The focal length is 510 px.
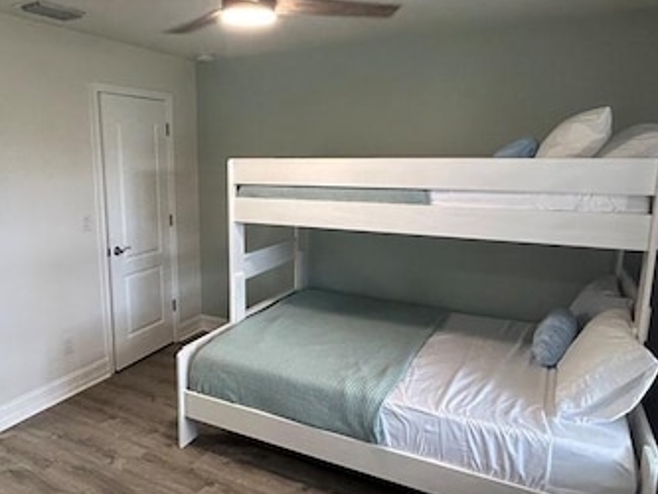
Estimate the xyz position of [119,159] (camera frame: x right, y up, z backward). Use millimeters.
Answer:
(-1539, 636, -3537)

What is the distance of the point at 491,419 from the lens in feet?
7.25

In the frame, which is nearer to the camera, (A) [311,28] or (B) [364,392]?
(B) [364,392]

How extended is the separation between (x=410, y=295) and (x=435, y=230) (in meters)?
1.38

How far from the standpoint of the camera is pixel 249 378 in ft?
8.39

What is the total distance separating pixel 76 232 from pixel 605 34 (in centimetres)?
346

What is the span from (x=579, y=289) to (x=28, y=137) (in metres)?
3.50

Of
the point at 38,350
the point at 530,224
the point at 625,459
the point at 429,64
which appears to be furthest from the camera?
the point at 429,64

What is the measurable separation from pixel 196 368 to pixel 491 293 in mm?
2056

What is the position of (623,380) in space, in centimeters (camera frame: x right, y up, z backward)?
(106, -50, -212)

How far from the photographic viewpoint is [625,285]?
3.06 meters

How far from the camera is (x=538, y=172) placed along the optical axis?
94.9 inches

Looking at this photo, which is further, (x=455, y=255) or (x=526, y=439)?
(x=455, y=255)

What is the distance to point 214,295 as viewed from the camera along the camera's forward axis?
180 inches

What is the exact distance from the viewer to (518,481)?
216 cm

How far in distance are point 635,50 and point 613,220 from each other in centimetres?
148

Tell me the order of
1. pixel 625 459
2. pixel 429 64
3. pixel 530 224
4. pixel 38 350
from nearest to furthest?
1. pixel 625 459
2. pixel 530 224
3. pixel 38 350
4. pixel 429 64

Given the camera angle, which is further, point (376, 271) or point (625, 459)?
point (376, 271)

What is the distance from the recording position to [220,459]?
8.95ft

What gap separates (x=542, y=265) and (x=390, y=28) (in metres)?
1.80

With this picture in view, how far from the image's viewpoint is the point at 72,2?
8.14 feet

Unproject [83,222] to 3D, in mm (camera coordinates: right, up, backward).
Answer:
(-1689, 167, -3288)

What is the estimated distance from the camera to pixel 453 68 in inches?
142
